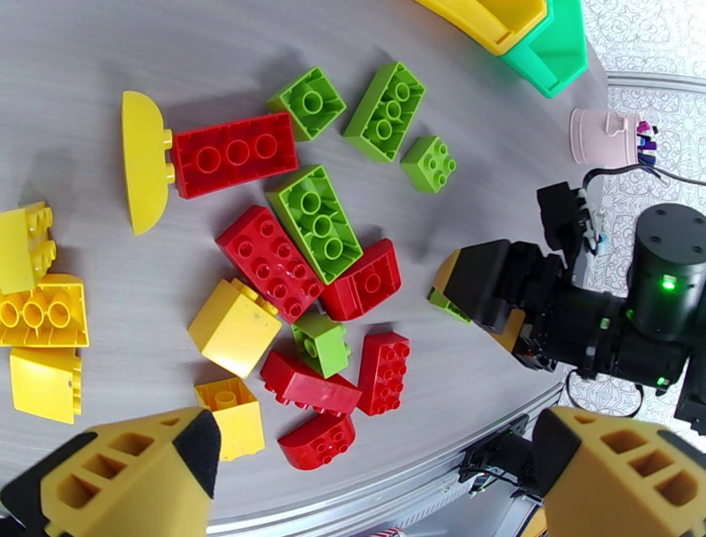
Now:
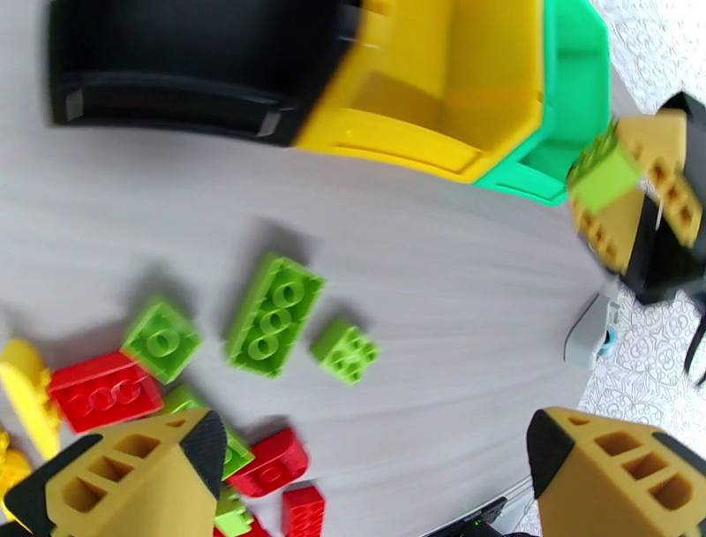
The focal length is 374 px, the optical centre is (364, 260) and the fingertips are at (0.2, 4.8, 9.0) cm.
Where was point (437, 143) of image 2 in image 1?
[482, 13]
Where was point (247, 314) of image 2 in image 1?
[373, 99]
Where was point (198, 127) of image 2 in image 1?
out of view
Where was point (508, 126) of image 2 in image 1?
[526, 13]
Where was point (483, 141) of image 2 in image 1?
[509, 22]
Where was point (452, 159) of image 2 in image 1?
[491, 31]
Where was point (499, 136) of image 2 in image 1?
[520, 19]
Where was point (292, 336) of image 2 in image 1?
[402, 127]
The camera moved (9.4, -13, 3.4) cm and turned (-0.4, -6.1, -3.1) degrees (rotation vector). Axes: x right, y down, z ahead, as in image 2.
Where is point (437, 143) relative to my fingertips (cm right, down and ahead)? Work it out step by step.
Match in image 1: (482, 13)
Lens distortion: too large to triangulate
Estimated depth ≈ 18.8 cm
Right of the camera ≈ 3.8 cm
Down from the camera ≈ -6.2 cm
From the fingertips = (right, down, depth) - fingertips = (3.8, -6.2, 18.8) - (0.2, 4.8, 9.0) = (3.6, -11.0, 9.8) cm
If I closed now, would that point be between the fingertips? no
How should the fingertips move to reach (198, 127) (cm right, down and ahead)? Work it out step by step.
Match in image 1: out of view, so can't triangulate
Estimated depth ≈ 13.5 cm
Right of the camera ≈ -6.9 cm
Down from the camera ≈ -5.5 cm
From the fingertips = (right, down, depth) - fingertips = (-6.9, -5.5, 13.5) - (0.2, 4.8, 9.0) = (-7.1, -10.3, 4.5) cm
If I closed now, would that point be between the fingertips? no
